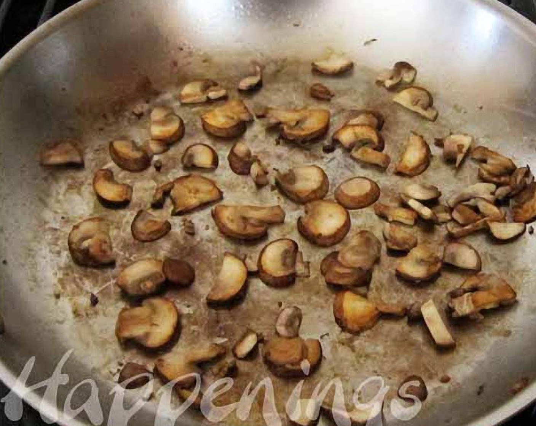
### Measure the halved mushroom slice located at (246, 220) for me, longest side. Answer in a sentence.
I make the halved mushroom slice located at (246, 220) about 0.037 m.

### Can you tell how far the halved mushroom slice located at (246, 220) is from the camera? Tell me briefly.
Somewhere near 0.613 m.

